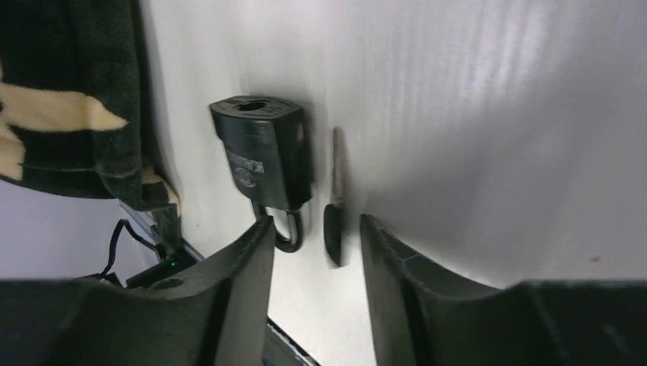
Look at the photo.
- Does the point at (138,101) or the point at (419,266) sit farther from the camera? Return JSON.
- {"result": "point at (138,101)"}
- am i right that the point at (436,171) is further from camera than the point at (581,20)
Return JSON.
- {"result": true}
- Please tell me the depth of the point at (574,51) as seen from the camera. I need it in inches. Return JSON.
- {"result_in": 3}
